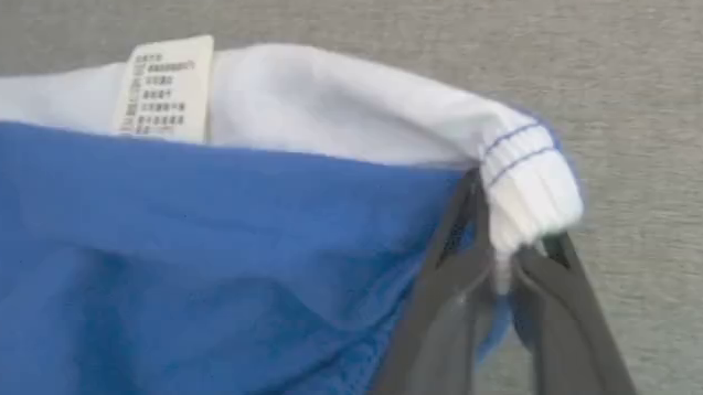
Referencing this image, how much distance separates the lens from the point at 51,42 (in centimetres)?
21.2

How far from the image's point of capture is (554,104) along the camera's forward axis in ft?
0.509

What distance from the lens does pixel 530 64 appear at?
0.160 metres

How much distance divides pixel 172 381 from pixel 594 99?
14.1 cm

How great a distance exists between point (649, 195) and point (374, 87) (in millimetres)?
82

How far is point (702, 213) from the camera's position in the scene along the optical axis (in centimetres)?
13.6

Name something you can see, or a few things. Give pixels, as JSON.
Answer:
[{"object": "garment", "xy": [105, 312]}]

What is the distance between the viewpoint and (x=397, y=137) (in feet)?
0.438

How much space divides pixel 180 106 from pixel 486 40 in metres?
0.092

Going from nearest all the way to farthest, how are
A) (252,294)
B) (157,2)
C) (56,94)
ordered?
(252,294) < (56,94) < (157,2)

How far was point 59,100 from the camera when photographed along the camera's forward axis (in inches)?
7.17

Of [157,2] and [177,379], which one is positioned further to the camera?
[157,2]

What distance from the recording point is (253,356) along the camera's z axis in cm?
15.8

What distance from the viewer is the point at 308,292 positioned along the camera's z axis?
15.1 cm

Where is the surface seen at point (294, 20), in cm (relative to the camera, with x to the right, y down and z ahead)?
(-1.9, -6.0, 18.8)

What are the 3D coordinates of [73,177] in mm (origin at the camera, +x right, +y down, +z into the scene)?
(-74, -6, 168)

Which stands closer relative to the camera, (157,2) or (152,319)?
(152,319)

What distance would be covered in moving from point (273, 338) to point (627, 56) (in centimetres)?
13.1
